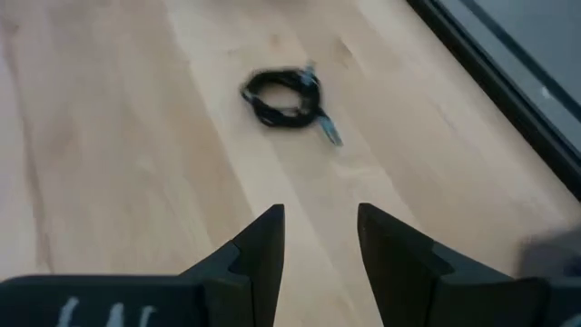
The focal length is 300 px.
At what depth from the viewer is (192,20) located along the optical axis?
371mm

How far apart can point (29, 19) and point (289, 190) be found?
0.40 meters

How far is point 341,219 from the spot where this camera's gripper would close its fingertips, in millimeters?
177

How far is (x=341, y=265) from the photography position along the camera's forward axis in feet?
0.86

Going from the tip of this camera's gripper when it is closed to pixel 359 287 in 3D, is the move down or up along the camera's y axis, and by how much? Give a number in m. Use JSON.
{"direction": "down", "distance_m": 0.089}

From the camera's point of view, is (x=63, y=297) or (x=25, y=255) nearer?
(x=63, y=297)

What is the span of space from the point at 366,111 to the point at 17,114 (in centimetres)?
38.6

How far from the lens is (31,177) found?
29.6 cm

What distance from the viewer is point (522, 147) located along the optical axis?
303 mm

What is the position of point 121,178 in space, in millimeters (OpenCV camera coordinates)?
(-170, 14, 295)

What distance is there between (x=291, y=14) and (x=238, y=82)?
0.395 ft

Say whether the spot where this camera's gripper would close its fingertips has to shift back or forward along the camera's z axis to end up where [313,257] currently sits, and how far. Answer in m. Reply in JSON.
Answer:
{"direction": "forward", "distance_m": 0.157}

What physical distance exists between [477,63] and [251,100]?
0.837ft

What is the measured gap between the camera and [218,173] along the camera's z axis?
297mm

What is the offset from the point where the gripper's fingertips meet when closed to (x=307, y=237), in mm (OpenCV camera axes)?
(6, 49, 164)

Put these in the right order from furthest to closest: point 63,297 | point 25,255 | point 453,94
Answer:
point 453,94 → point 25,255 → point 63,297

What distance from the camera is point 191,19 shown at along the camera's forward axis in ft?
1.22

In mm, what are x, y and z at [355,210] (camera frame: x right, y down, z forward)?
(64, 44, 282)

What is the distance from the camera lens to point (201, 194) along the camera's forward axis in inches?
11.37

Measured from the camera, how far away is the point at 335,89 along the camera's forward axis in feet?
1.09

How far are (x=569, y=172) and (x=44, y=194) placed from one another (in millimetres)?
522

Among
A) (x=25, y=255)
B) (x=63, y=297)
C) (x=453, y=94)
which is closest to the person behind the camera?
(x=63, y=297)

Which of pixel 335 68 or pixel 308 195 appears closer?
pixel 308 195

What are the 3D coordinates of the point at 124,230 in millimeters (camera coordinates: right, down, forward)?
(-156, 62, 276)

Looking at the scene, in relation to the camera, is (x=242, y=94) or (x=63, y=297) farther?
(x=242, y=94)

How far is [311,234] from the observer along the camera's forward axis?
0.898 ft

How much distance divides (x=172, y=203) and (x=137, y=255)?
0.06 metres
